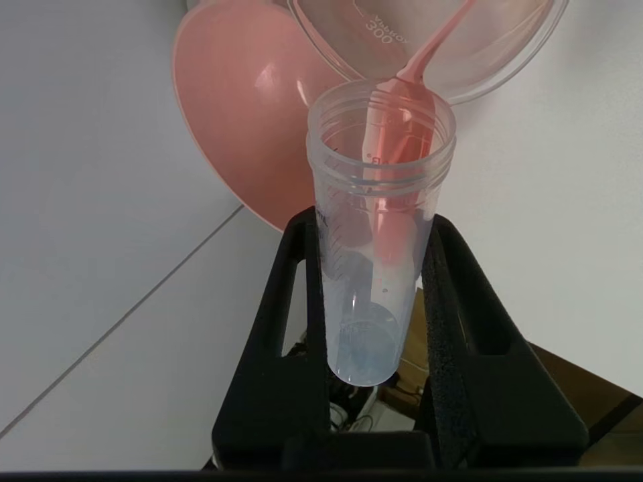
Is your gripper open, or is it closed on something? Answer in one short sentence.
It is closed around a clear plastic cup.

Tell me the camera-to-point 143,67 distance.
11.7 in

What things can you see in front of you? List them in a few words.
Clear cup, pink bowl, clear container, pink utensil

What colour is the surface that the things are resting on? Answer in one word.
White

